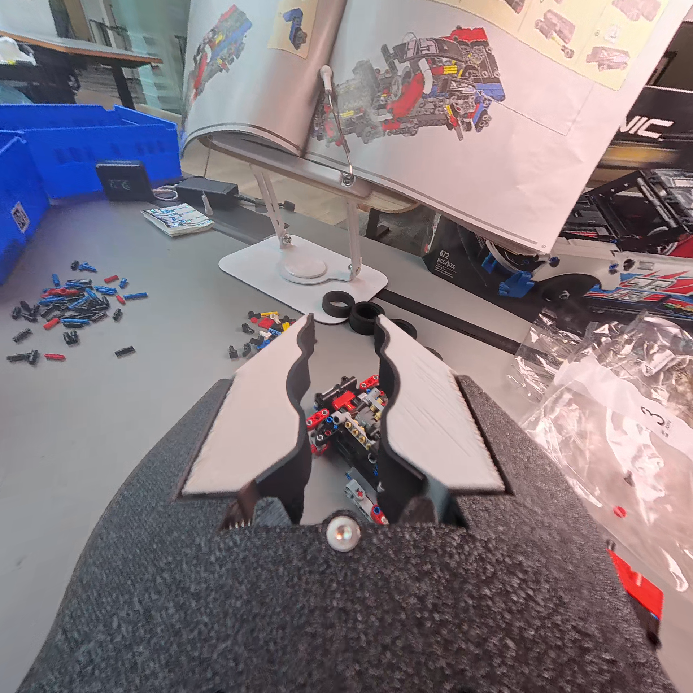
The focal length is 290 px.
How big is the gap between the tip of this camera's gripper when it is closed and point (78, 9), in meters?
7.105

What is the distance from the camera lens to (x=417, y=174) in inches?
9.78

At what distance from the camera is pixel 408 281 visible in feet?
1.562

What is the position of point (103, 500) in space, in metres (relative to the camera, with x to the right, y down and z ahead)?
(-0.170, 0.108, 0.203)

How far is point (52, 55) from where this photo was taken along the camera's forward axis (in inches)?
89.21

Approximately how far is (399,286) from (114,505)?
17.39 inches

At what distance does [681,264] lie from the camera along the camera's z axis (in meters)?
0.301

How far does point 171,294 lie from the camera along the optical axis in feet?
1.233

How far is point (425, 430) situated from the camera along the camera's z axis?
0.250 ft

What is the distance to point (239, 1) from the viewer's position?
0.889 ft

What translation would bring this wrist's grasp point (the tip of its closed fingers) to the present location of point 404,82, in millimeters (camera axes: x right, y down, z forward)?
(46, -197, 80)

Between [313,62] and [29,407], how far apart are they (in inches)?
15.04

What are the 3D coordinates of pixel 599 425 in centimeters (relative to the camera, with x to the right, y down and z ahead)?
(23.3, 7.2, 26.8)

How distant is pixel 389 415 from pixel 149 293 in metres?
0.403

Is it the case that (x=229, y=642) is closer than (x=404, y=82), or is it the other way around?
(x=229, y=642)

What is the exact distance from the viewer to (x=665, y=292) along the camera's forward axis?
12.57 inches

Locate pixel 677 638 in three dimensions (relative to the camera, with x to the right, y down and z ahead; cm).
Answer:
(21.4, 18.9, 18.8)

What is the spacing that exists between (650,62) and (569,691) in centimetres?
37.2

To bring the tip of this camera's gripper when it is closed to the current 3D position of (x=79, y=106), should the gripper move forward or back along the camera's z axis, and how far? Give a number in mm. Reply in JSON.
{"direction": "forward", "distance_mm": 481}

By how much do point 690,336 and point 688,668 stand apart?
28.2 cm

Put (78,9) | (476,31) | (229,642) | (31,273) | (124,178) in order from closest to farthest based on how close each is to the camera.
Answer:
1. (229,642)
2. (476,31)
3. (31,273)
4. (124,178)
5. (78,9)

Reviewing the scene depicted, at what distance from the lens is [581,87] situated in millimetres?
225

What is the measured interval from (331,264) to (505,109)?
0.290 metres

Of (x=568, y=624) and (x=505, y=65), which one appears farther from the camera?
(x=505, y=65)

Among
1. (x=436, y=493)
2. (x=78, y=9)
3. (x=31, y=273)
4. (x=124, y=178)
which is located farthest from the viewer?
(x=78, y=9)

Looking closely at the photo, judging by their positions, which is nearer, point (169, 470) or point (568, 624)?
point (568, 624)

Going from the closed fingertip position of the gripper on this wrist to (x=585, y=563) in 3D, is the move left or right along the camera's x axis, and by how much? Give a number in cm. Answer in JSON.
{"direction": "right", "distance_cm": 4.2}
